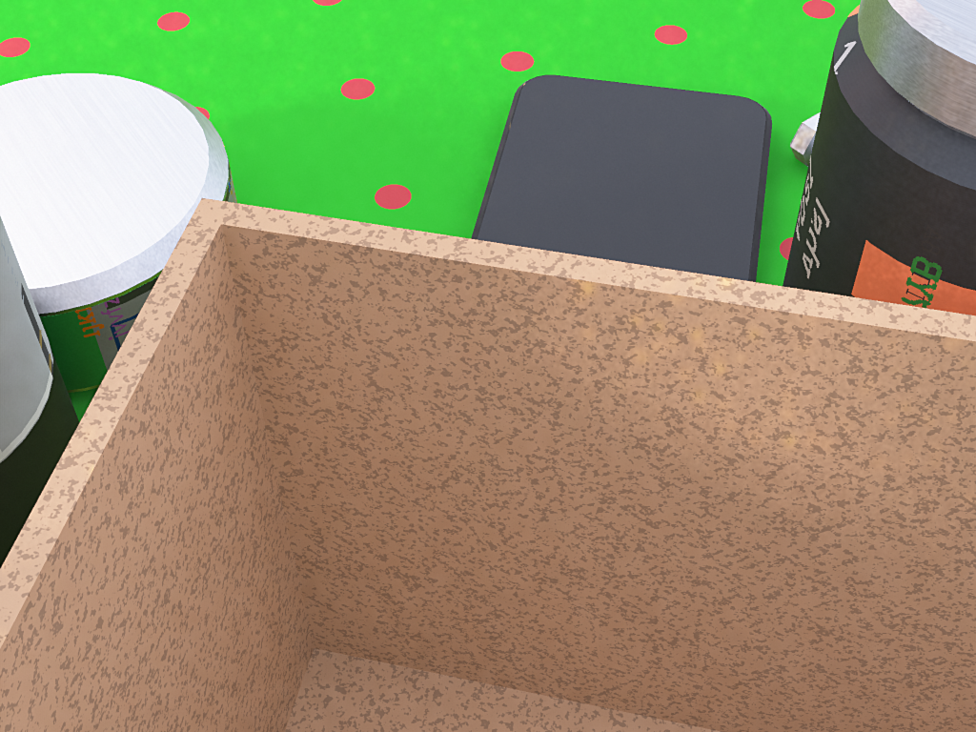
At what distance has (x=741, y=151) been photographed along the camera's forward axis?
1.199 ft

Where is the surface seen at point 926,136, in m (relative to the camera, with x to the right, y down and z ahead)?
(0.064, -0.033, 0.198)

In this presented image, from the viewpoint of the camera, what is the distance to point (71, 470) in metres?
0.16

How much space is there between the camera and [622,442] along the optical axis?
202mm

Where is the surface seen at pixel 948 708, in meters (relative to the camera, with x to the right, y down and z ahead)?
(0.080, 0.060, 0.237)

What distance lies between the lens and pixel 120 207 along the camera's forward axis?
31.5 centimetres

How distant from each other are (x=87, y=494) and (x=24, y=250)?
16.3 cm

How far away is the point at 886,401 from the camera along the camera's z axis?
18.3 cm

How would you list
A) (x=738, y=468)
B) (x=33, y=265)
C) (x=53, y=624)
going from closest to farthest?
(x=53, y=624) → (x=738, y=468) → (x=33, y=265)

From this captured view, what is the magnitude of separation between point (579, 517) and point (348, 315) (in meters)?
0.05

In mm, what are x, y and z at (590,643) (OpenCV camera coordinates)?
(19, 51, 249)

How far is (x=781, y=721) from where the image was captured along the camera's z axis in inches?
10.00

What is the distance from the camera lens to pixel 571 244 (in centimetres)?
34.3

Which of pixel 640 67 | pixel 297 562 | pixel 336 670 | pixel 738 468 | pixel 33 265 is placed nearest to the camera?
pixel 738 468

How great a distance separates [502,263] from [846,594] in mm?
84

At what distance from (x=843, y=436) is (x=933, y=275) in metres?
0.04

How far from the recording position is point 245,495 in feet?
0.71

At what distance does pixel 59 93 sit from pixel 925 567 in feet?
0.79

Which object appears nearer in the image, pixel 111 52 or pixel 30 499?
pixel 30 499

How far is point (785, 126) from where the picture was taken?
0.39 m

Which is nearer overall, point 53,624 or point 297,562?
point 53,624

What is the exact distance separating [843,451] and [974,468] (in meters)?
0.02
